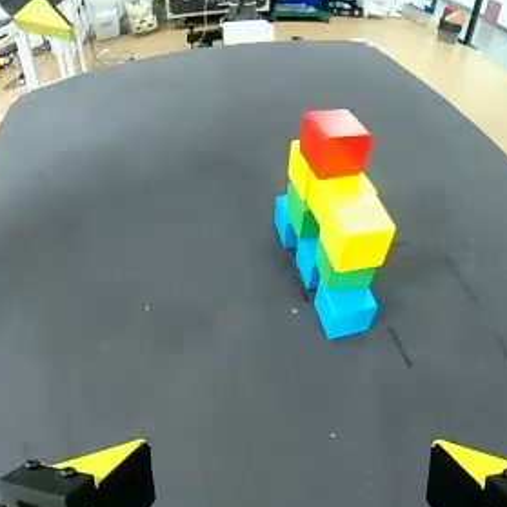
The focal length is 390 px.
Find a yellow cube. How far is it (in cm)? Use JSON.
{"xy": [358, 229], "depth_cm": 19.1}
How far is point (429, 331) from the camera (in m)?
0.267
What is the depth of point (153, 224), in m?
0.300
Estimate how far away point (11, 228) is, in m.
0.287
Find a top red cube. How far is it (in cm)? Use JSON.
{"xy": [335, 142], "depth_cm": 19.1}
